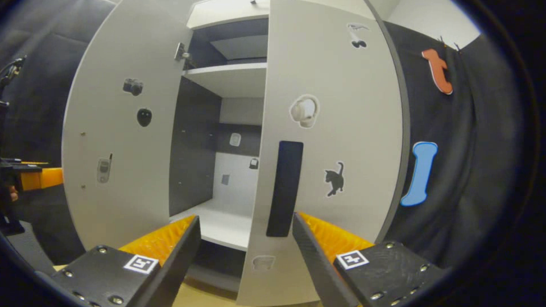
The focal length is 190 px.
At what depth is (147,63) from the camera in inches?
10.42

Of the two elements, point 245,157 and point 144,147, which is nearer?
point 144,147

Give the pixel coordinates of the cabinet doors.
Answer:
(333, 120)

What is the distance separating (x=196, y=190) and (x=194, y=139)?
200 mm

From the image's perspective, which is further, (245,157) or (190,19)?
(245,157)

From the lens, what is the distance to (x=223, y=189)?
0.689 meters

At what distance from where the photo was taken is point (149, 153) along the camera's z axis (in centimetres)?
32.8

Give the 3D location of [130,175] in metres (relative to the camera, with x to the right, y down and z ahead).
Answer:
(-0.276, 0.056, 0.278)

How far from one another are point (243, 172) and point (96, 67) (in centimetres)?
59.5

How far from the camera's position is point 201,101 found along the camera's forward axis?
52.8 centimetres

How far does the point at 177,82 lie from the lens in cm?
37.5

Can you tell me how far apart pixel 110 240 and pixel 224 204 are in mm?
440

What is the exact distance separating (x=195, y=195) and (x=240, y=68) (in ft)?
1.549

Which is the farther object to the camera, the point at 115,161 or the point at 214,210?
the point at 214,210

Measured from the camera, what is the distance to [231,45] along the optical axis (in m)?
0.501

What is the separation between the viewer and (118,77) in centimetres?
20.8

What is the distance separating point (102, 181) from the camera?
211 mm

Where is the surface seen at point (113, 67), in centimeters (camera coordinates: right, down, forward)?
(-26.8, -16.6, 19.0)
